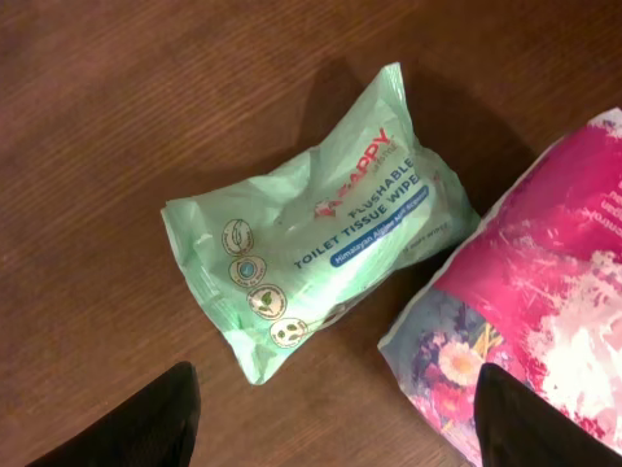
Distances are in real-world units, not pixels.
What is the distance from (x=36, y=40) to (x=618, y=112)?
252 mm

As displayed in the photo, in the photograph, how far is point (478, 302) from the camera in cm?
13.7

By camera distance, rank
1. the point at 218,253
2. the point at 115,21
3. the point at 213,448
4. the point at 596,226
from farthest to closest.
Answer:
the point at 115,21
the point at 213,448
the point at 218,253
the point at 596,226

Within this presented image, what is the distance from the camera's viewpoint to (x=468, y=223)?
0.587 feet

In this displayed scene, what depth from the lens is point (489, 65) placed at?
0.682 ft

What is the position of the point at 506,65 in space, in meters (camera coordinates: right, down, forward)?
(0.099, -0.086, 0.208)

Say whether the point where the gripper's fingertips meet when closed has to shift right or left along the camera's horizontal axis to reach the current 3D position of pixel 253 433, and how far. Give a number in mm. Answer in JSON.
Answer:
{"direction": "left", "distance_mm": 30}

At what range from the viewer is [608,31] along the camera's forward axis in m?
0.210

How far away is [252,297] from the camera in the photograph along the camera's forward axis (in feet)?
0.509

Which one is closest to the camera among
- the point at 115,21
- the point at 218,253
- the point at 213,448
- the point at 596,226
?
the point at 596,226

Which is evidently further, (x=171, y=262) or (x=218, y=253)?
(x=171, y=262)

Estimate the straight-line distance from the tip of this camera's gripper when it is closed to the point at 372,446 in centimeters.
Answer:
11.5

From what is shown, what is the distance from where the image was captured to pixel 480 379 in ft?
0.295

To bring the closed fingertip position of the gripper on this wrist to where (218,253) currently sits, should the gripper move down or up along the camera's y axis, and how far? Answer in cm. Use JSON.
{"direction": "up", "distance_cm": 2.7}

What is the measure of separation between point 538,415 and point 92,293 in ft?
0.612

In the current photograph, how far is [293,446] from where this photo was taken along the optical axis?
188 millimetres

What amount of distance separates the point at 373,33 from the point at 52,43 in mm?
156

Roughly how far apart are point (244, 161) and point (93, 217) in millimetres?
74

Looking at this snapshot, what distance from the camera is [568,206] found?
13.0 cm

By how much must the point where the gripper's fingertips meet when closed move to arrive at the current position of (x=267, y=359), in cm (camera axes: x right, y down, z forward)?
(-2.1, 1.4, 6.8)

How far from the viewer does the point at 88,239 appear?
19.7 centimetres

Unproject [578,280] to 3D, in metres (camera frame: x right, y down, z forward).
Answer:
(0.083, 0.015, 0.126)

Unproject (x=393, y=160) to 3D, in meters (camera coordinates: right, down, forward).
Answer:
(0.033, -0.029, 0.165)

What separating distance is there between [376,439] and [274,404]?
0.049m

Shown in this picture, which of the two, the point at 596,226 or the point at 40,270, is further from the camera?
the point at 40,270

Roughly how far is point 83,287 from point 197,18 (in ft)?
0.457
